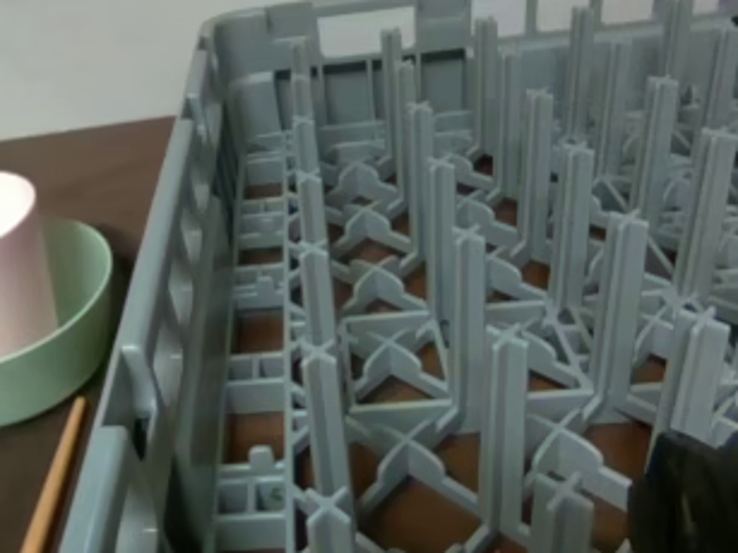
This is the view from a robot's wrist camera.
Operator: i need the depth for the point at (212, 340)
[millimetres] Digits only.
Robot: 318
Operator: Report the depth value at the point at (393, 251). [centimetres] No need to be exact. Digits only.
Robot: 43
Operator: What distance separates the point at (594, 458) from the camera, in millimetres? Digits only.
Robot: 285
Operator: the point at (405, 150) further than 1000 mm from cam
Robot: Nope.
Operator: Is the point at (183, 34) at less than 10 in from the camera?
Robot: Nope.
